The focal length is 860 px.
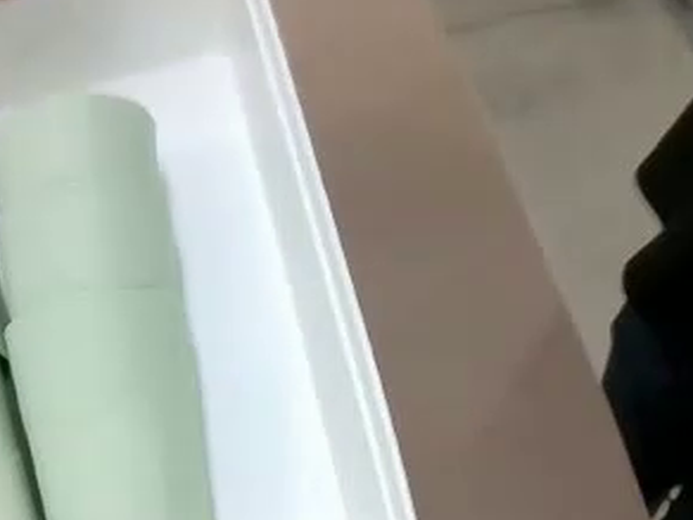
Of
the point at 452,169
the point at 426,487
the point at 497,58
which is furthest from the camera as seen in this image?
the point at 497,58

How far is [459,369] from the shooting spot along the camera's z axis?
611mm

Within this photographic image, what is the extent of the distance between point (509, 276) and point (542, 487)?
17.1 centimetres

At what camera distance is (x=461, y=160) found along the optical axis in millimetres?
715

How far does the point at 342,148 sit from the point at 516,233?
0.524 feet

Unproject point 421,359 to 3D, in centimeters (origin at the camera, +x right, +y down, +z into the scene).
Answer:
(5.5, 7.1, 61.2)

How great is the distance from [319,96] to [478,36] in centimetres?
149.8

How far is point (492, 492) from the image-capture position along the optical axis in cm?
56.0

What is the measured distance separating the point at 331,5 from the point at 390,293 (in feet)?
1.065

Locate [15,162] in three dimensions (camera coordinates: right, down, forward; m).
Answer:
(-0.145, -0.046, 0.356)

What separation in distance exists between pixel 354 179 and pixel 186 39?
275 mm

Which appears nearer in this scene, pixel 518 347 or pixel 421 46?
pixel 518 347

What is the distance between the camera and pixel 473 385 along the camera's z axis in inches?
23.79

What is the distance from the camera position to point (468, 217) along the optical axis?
26.95 inches

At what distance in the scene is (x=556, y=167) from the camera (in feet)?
6.263

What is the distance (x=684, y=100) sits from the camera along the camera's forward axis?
208.6cm

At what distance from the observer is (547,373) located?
0.613 metres

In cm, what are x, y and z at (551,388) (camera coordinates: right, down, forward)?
(15.2, 9.1, 60.8)

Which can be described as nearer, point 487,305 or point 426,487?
point 426,487

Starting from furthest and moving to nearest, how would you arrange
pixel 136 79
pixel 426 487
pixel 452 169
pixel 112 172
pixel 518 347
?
pixel 452 169
pixel 518 347
pixel 426 487
pixel 136 79
pixel 112 172

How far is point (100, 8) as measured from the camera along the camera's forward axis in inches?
16.36

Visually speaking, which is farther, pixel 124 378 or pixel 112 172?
pixel 112 172

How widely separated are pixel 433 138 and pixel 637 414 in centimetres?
29.8
